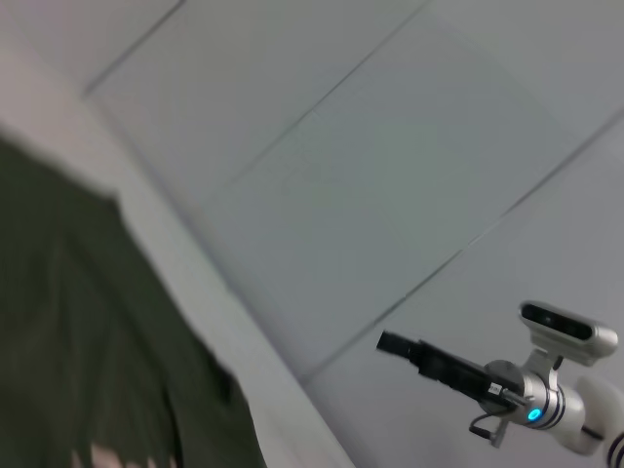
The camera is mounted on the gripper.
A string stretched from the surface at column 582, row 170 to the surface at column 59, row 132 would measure 75.9 cm.
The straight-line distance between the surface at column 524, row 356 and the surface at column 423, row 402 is 16.4 cm.
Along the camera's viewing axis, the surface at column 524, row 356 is 88.9 cm out.
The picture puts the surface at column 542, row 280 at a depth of 90.5 cm.
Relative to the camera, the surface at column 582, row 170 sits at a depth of 92.2 cm.
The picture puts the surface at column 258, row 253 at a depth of 105.3 cm.
